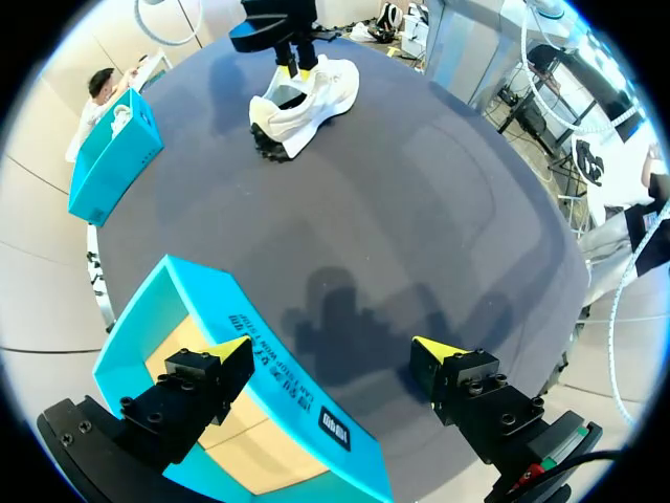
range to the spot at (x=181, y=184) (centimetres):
35.8
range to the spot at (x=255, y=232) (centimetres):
32.8
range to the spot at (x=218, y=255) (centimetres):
32.3
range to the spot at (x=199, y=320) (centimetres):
16.6
